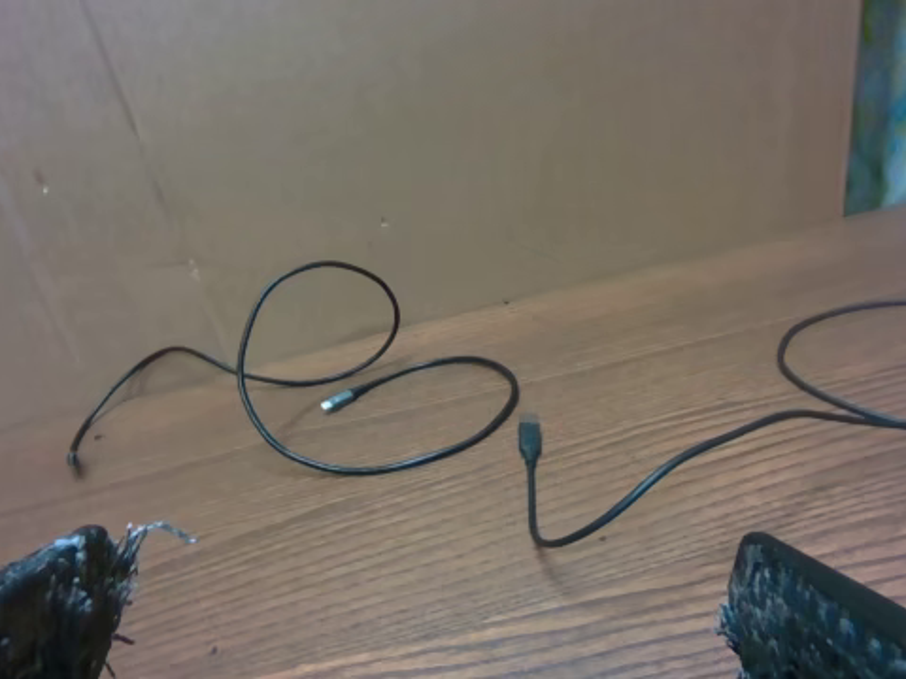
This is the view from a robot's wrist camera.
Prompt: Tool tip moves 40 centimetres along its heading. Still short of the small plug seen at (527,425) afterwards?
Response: nope

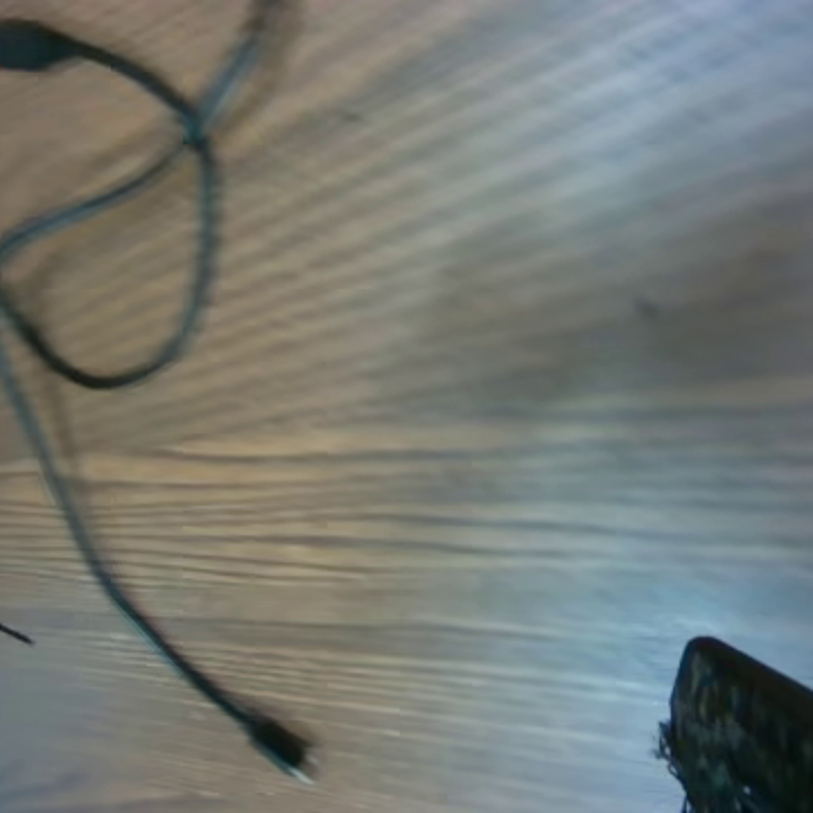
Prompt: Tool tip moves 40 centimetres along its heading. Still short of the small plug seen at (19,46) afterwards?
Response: nope

